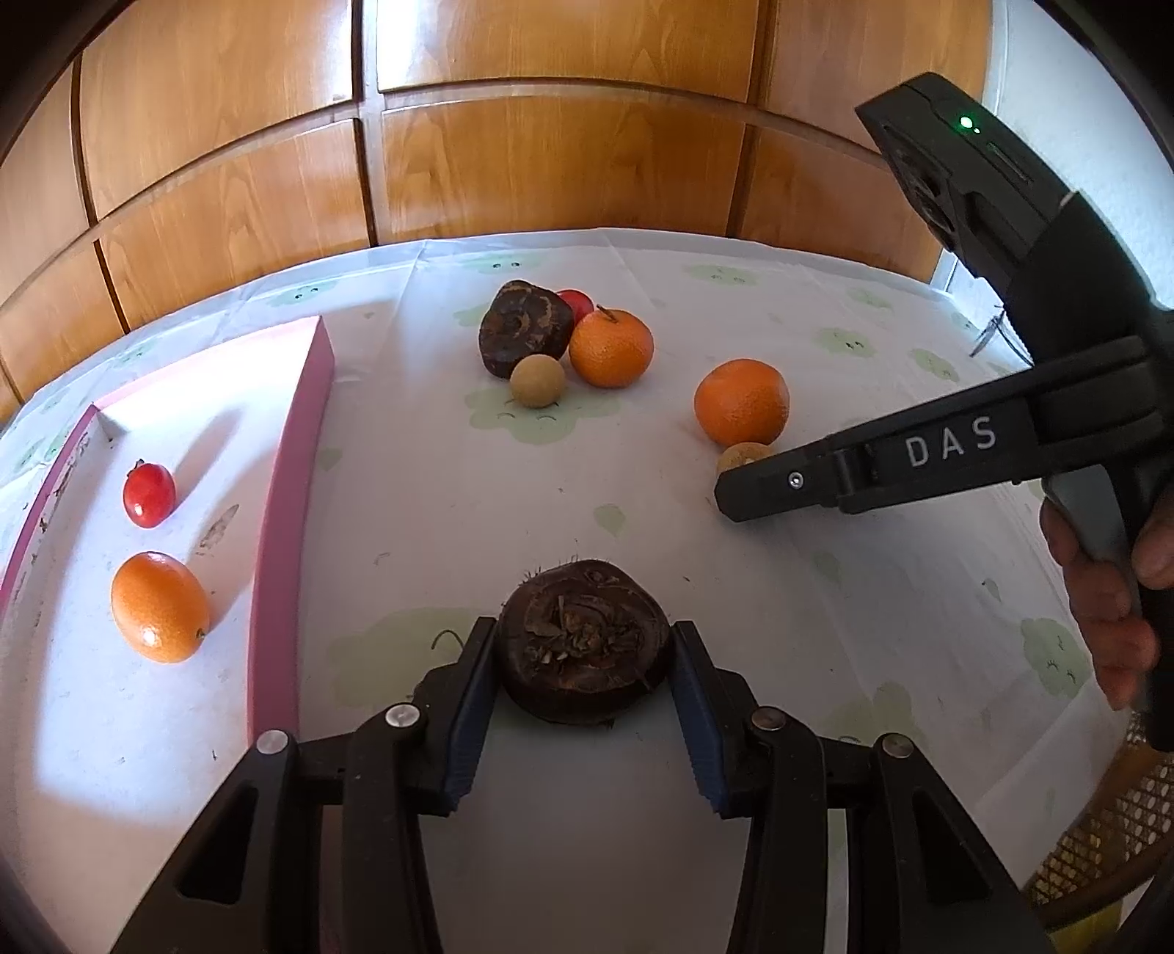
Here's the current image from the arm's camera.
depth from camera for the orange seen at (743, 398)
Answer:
169mm
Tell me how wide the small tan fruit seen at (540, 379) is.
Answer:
25mm
